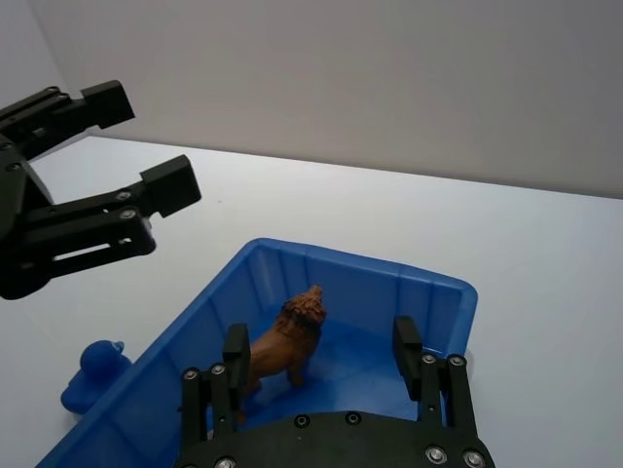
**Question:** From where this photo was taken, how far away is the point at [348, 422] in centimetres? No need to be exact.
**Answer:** 11cm

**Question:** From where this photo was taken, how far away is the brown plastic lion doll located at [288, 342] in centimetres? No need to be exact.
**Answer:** 25cm

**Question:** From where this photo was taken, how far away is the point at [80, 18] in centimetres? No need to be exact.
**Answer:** 63cm

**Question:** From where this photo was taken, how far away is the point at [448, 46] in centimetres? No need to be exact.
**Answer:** 42cm

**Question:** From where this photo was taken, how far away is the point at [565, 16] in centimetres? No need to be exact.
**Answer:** 36cm

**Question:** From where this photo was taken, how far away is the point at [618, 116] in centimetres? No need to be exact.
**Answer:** 39cm

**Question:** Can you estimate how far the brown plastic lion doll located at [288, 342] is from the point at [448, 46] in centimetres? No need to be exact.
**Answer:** 36cm

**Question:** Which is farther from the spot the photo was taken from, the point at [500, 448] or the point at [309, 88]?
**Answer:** the point at [309, 88]

